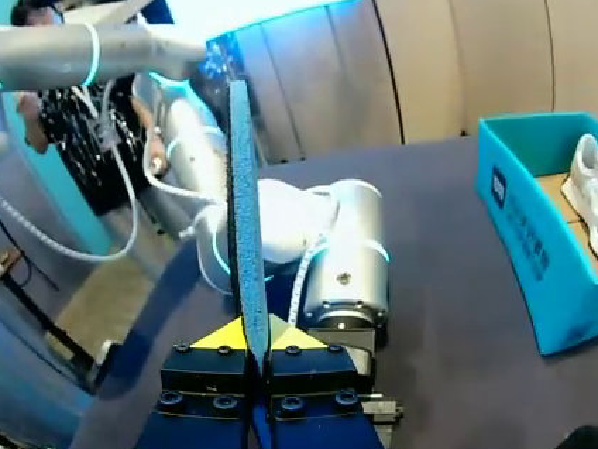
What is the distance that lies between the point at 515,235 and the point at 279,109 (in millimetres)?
1851

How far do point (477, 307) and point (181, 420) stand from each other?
39.8cm

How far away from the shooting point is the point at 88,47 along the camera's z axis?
0.899 ft

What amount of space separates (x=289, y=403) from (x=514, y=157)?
42.8 centimetres

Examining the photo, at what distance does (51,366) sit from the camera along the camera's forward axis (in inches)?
20.07

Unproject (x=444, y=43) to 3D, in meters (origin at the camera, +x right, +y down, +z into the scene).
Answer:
(0.989, -1.131, 1.490)

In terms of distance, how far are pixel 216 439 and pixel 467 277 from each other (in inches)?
16.66

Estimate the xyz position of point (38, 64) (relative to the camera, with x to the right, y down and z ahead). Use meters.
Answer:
(-0.322, -0.202, 0.223)

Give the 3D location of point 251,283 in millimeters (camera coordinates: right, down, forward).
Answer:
(-15, 19, 95)

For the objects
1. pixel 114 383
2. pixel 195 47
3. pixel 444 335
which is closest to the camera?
pixel 444 335

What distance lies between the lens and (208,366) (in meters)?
0.077

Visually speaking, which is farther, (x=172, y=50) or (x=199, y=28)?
(x=199, y=28)

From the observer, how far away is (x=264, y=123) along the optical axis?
2.079 meters

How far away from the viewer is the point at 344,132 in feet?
6.102

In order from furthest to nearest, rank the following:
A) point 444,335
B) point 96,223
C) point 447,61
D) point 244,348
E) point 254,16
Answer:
1. point 96,223
2. point 447,61
3. point 254,16
4. point 444,335
5. point 244,348

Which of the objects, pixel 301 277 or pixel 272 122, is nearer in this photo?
pixel 301 277

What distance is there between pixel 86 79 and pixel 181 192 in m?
0.227

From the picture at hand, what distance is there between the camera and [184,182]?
16.13 inches

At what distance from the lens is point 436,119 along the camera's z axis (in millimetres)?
1759

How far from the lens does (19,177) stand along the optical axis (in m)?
1.432

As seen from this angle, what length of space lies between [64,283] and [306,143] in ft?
7.153

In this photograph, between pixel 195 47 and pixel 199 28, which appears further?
pixel 199 28

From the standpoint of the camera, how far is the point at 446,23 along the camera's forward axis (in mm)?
1418
